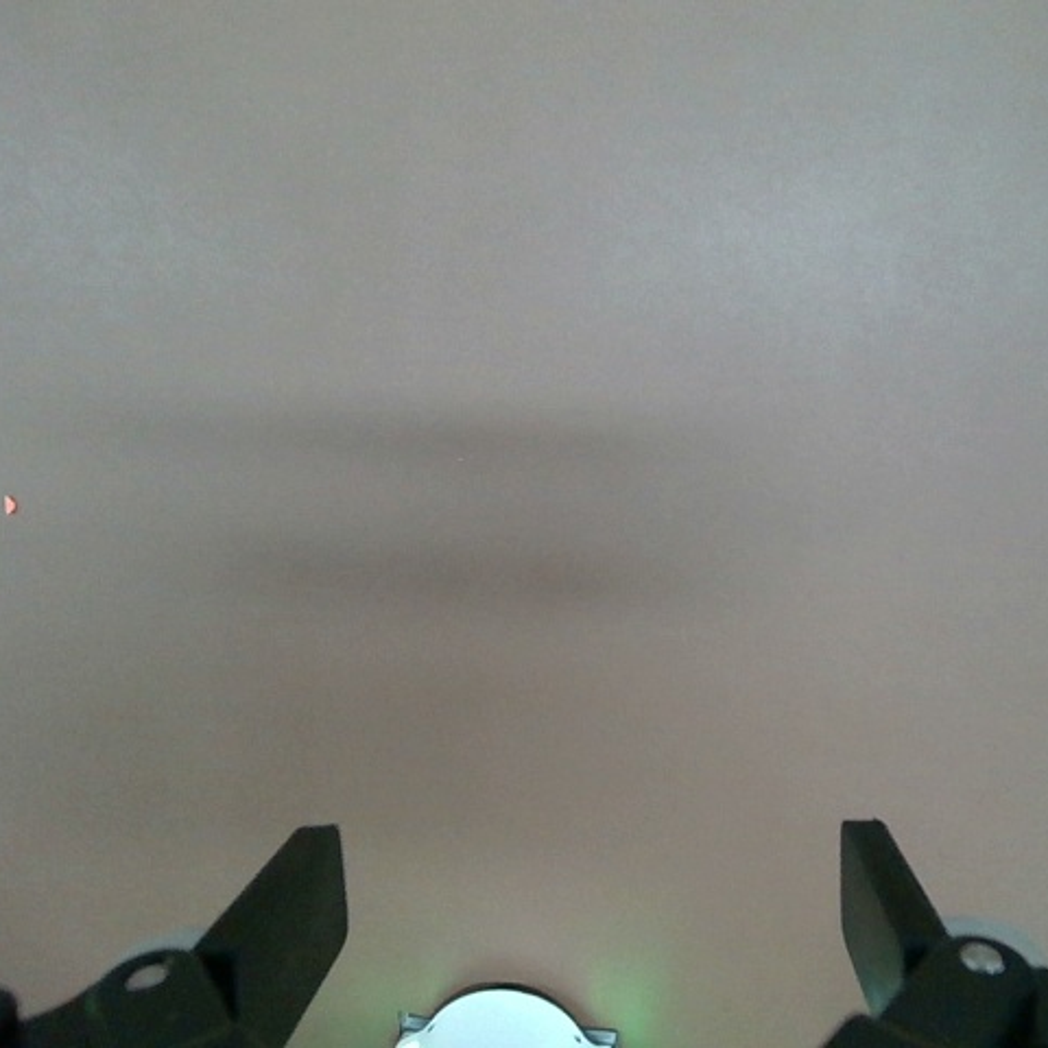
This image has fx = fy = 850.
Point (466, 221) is 0.000 m above the work surface.
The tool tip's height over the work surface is 0.449 m.
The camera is 0.595 m above the work surface.
